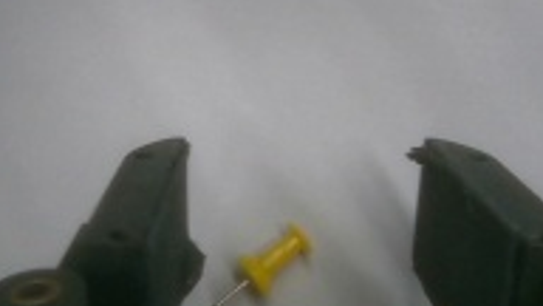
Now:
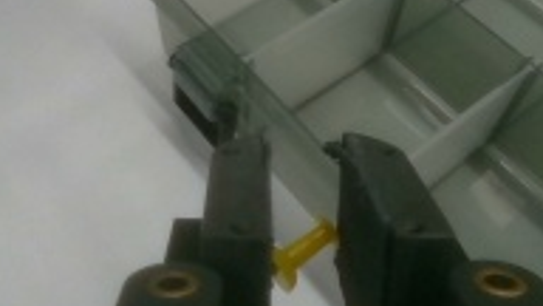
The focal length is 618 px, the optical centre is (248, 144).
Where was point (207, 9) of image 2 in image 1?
out of view
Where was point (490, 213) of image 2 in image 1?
out of view
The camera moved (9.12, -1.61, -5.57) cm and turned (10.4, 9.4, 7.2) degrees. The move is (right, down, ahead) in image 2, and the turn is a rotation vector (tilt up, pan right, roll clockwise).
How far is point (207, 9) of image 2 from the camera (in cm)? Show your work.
Match in image 1: out of view, so can't triangulate
Estimated depth ≈ 21.4 cm
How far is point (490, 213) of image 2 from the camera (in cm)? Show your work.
Match in image 1: out of view, so can't triangulate
Estimated depth ≈ 18.8 cm
